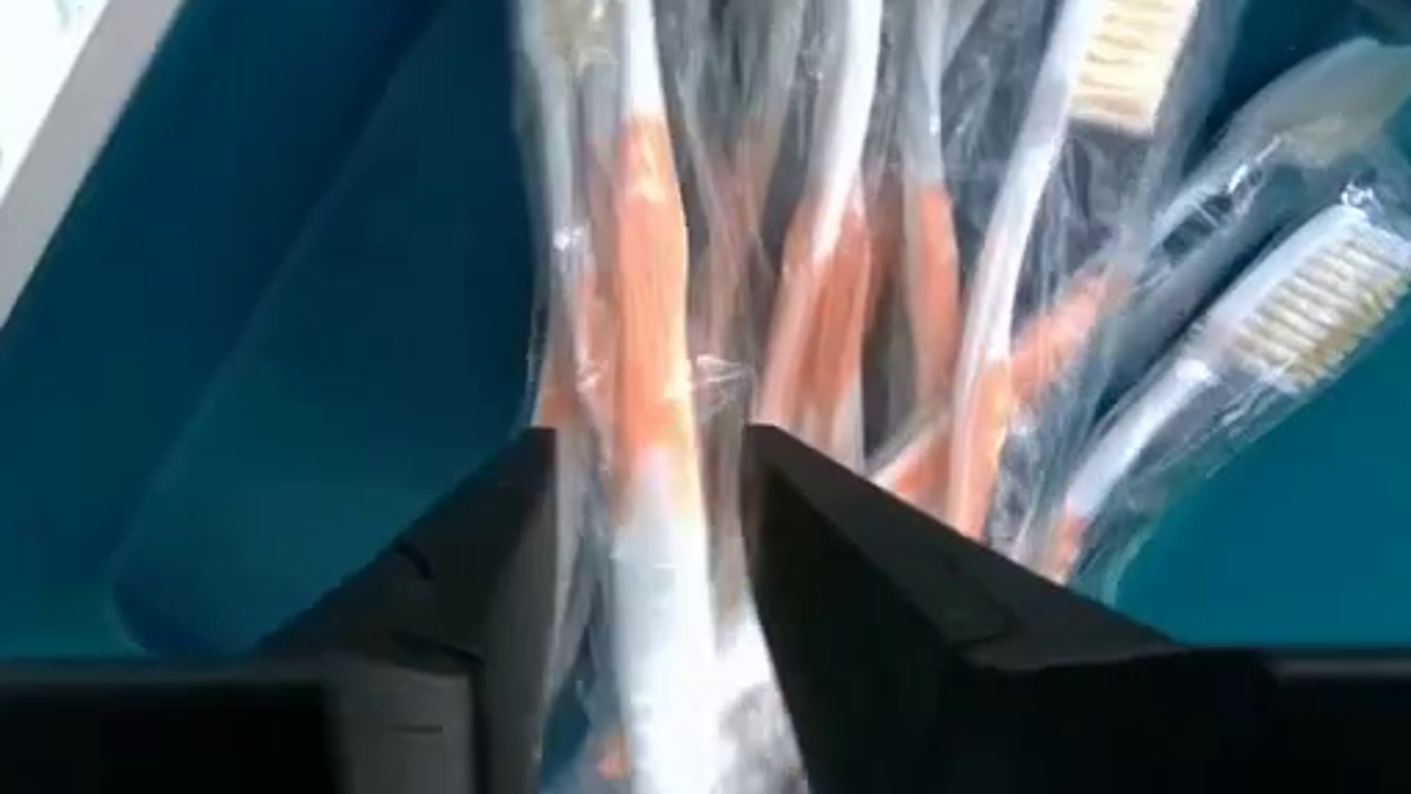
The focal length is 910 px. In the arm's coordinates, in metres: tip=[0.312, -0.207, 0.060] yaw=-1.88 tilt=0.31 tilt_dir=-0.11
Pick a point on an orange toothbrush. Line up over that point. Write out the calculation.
Orange toothbrush: at (643, 300)
Going straight down, the gripper lands at: (665, 451)
Offset right in the image ≈ -0.003 m
Offset up in the image ≈ 0.020 m
Image right, in the arm's axes = (cos(yaw), sin(yaw)) = (cos(-1.88), sin(-1.88)) = (-0.304, -0.953)
Image up, in the arm's axes = (-sin(yaw), cos(yaw)) = (0.953, -0.304)
Move = offset right × image right + offset up × image up = -0.003 × (-0.304, -0.953) + 0.020 × (0.953, -0.304) = (0.020, -0.003) m
New position = tip + move = (0.312, -0.207) + (0.020, -0.003) = (0.332, -0.210) m
Distance to move = √(0.020² + (-0.003)²) = 0.02022 m
Lined up to begin with (within 0.02 m)? 0.02022 ≥ 0.02, so no
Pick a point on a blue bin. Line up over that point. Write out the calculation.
Blue bin: at (297, 385)
Going straight down, the gripper lands at: (665, 451)
Offset right in the image ≈ -0.070 m
Offset up in the image ≈ 0.002 m
Image right, in the arm's axes = (cos(yaw), sin(yaw)) = (cos(-1.88), sin(-1.88)) = (-0.304, -0.953)
Image up, in the arm's axes = (-sin(yaw), cos(yaw)) = (0.953, -0.304)
Move = offset right × image right + offset up × image up = -0.070 × (-0.304, -0.953) + 0.002 × (0.953, -0.304) = (0.023, 0.066) m
New position = tip + move = (0.312, -0.207) + (0.023, 0.066) = (0.335, -0.141) m
Distance to move = √(0.023² + 0.066²) = 0.070 m
Lined up to begin with (within 0.02 m)? 0.070 ≥ 0.02, so no
